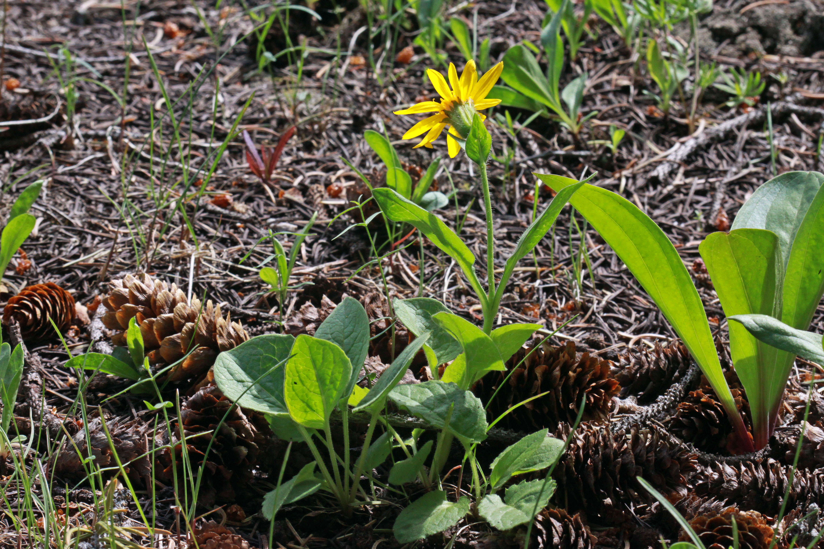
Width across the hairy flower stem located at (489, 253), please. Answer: approx. 0.3 cm
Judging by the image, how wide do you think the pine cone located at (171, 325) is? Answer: approx. 3.7 cm
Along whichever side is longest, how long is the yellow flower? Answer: approx. 4.9 cm
